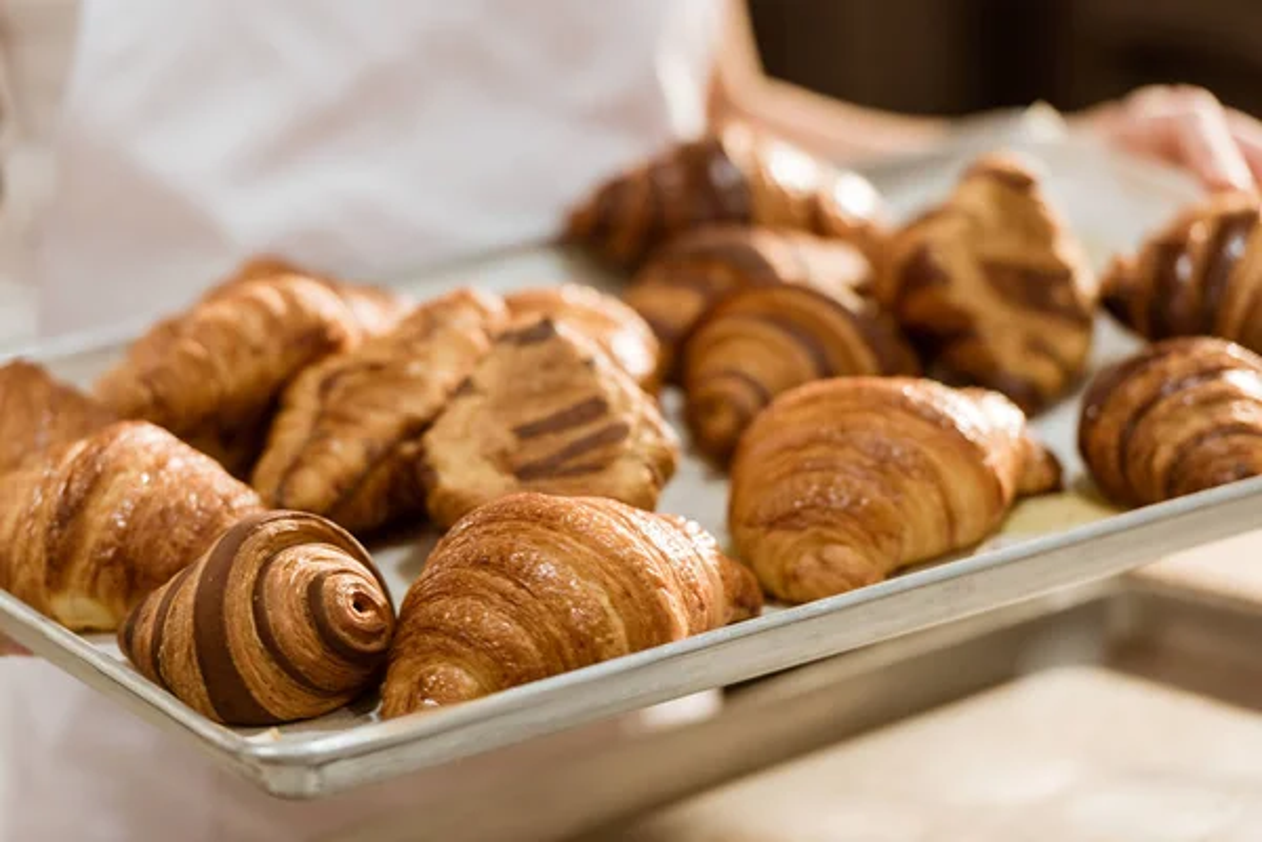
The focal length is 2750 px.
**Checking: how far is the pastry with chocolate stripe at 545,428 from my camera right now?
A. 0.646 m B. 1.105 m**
B

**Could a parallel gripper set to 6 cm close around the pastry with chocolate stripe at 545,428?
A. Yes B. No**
B

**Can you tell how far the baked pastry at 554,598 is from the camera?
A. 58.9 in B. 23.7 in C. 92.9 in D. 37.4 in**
D

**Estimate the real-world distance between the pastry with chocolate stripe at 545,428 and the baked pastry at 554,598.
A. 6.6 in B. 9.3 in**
A

